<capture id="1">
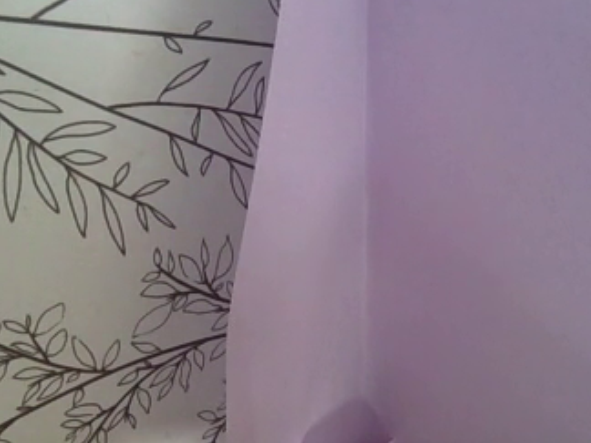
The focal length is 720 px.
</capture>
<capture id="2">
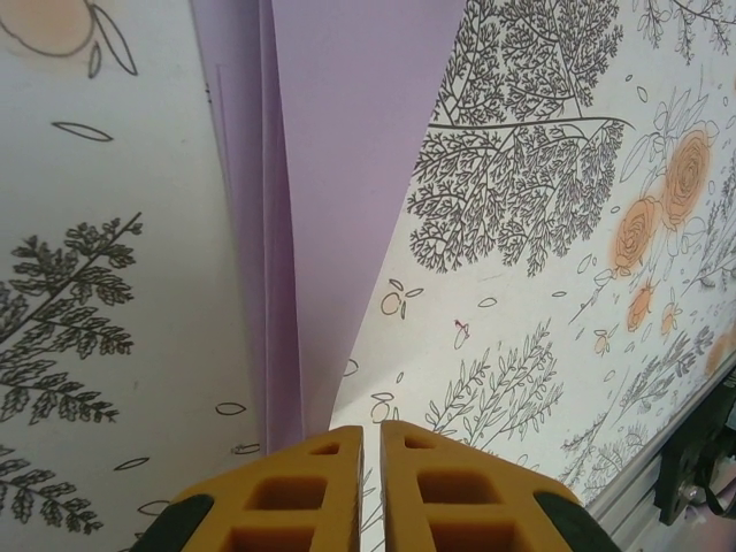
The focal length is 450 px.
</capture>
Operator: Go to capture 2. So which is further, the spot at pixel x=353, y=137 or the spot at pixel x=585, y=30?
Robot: spot at pixel x=585, y=30
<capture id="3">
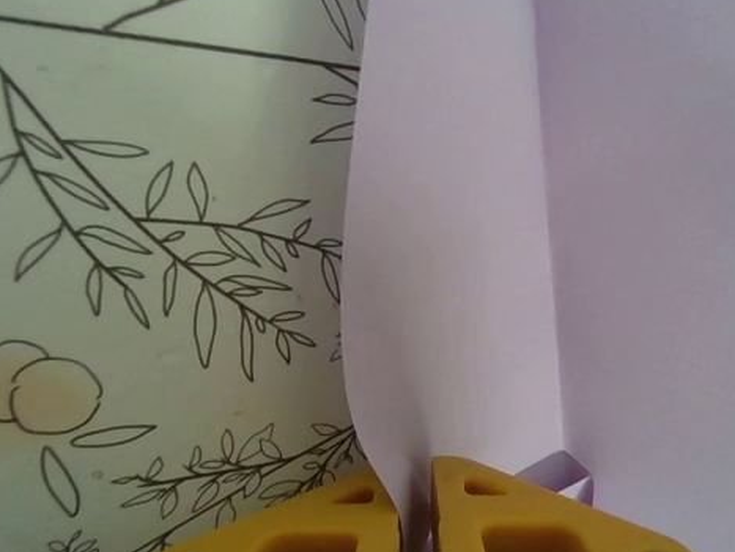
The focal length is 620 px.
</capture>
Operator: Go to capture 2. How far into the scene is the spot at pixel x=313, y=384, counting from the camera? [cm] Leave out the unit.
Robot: 10
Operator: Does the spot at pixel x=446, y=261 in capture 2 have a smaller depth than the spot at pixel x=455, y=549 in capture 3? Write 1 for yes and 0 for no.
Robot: 0
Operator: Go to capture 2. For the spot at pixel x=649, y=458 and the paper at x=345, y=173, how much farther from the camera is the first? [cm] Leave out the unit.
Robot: 17
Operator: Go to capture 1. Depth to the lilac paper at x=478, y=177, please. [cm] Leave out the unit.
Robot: 11
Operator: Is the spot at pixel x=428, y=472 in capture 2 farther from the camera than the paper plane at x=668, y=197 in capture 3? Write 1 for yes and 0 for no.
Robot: 0
